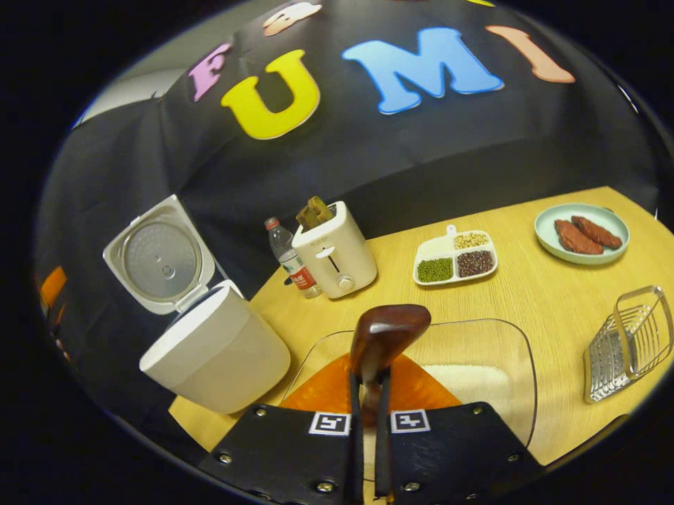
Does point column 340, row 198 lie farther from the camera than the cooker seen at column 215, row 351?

Yes

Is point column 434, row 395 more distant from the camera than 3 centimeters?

Yes

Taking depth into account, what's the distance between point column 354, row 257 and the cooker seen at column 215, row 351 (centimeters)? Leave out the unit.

30.7

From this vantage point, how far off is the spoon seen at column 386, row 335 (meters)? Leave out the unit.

0.076

